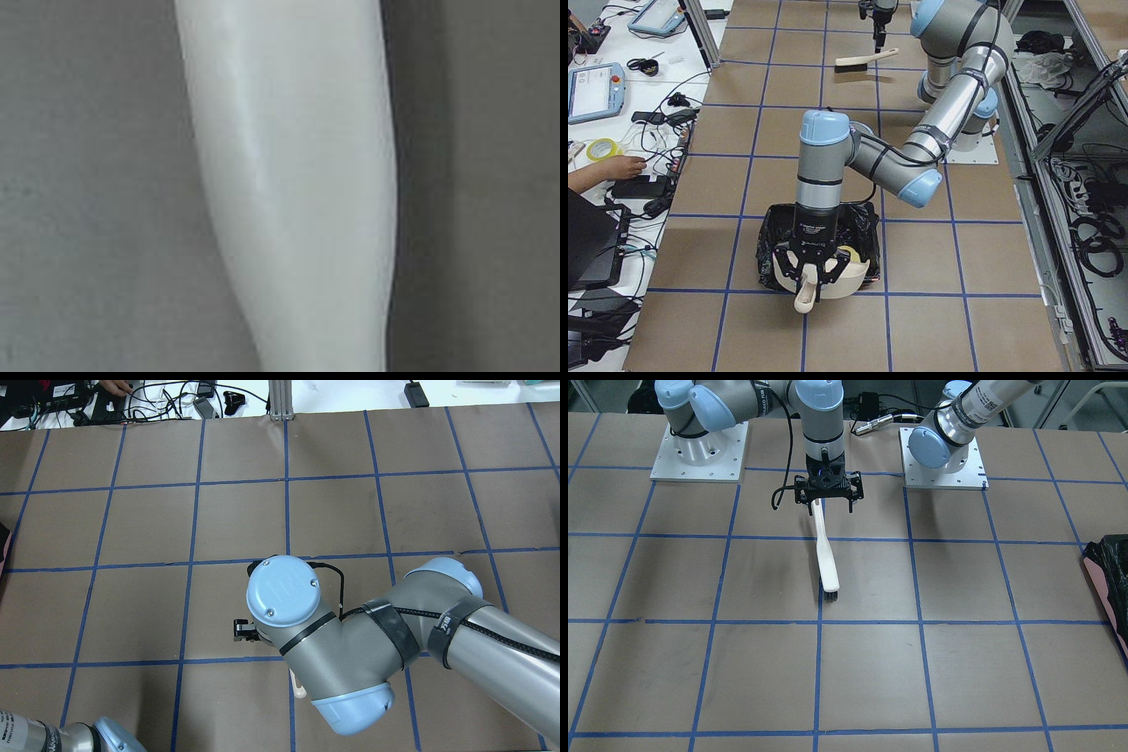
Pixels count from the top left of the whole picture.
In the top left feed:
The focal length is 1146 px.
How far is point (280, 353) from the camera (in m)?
0.216
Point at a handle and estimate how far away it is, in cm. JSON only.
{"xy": [280, 60], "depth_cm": 21.1}
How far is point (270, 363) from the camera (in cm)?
21.7
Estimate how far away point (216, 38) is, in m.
0.213
